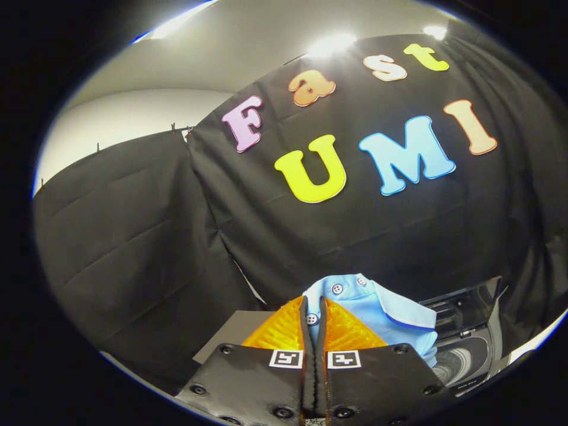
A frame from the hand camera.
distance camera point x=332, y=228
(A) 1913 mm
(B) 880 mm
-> (B)
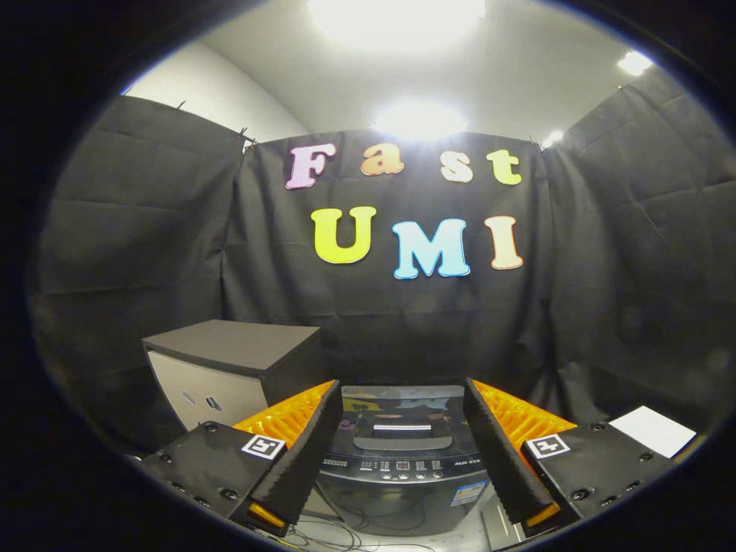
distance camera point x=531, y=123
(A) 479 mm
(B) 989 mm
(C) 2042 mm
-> (C)
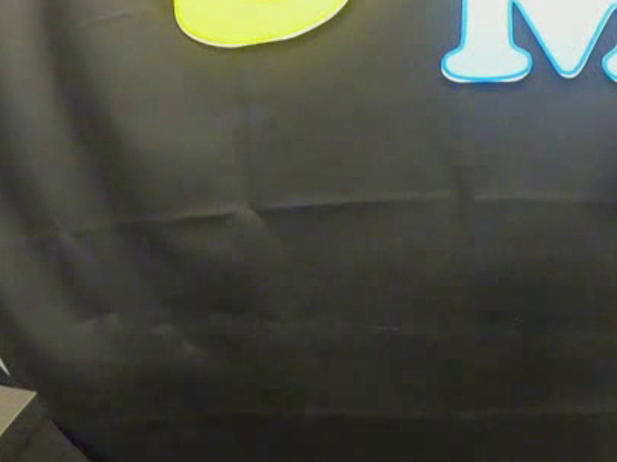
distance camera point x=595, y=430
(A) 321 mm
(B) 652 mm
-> (B)
